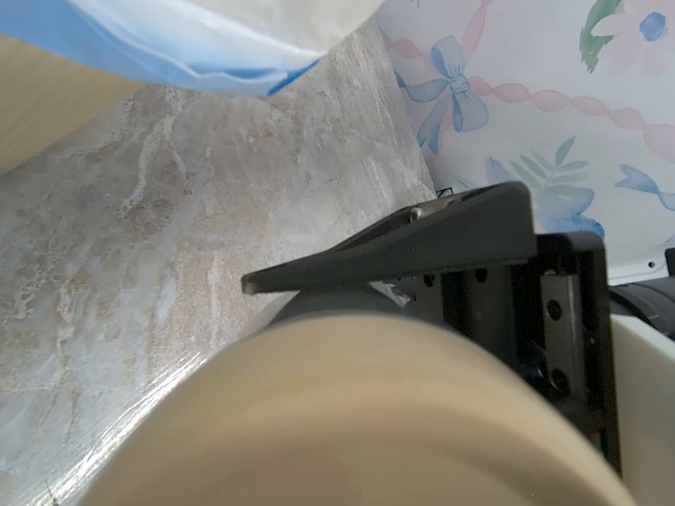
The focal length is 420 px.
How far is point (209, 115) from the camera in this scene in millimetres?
382

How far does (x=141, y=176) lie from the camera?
330 millimetres

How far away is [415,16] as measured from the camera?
64.3 centimetres

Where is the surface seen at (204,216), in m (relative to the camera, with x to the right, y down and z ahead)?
(-0.113, -0.030, 0.366)

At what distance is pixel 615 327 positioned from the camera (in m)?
0.113

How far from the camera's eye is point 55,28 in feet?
0.248

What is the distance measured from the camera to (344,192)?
1.670 feet

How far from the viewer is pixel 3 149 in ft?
0.648

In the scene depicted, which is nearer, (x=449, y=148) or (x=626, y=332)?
(x=626, y=332)

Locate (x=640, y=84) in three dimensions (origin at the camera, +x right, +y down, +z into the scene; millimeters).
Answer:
(393, -204, 526)

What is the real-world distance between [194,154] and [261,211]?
0.264 feet

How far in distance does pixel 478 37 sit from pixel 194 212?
489 mm

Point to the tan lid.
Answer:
[346, 475]

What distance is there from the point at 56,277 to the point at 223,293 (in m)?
0.123

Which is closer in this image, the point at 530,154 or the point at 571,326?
the point at 571,326

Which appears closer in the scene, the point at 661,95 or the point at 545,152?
the point at 661,95

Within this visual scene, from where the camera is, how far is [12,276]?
26.6 cm
